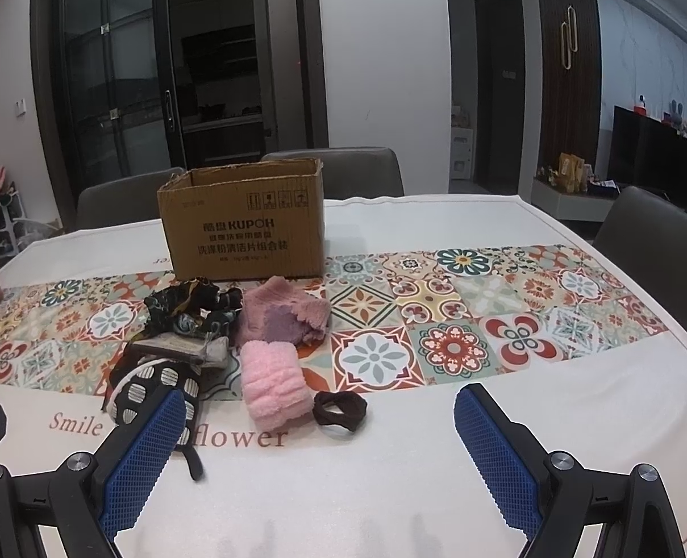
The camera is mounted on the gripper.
<question>Is the distance from the camera to point <456, 107> smaller than the distance from the camera to point <101, 486>? Yes or no?</question>
<answer>no</answer>
<question>how much further back is point <506, 162> compared to point <138, 120>
In m, please. Digits only.</question>
<answer>1.62</answer>
<question>distance from camera to point <481, 28>? In m, please. Digits only.</question>
<answer>2.81</answer>
<question>So how far away from us is point <466, 44> in this picture? In m, please. Digits only.</question>
<answer>3.08</answer>
<question>Where along the depth axis is point <326, 507>, counting from the camera? In m, please. Digits only.</question>
<answer>0.23</answer>
